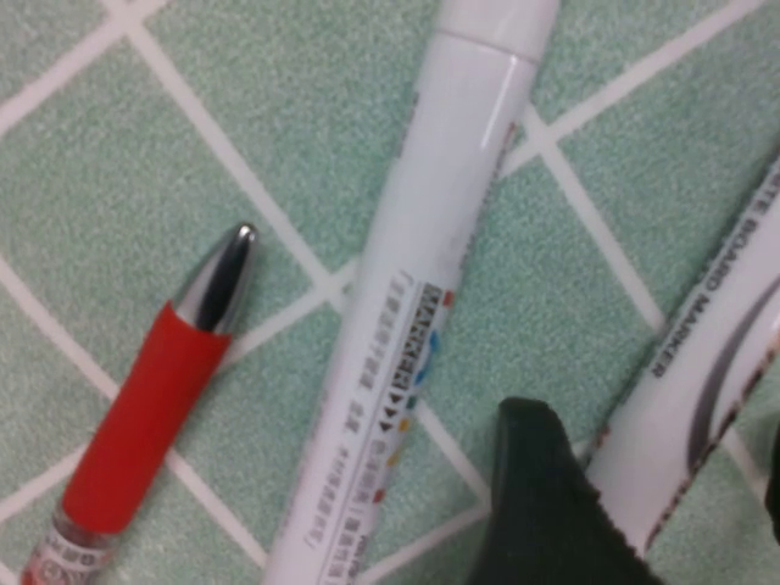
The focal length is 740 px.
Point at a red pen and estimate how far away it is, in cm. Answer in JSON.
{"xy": [148, 416], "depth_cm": 11.0}
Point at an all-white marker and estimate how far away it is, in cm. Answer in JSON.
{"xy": [421, 294], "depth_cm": 10.4}
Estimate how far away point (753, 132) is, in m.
0.10
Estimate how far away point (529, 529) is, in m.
0.07
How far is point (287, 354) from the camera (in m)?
0.12
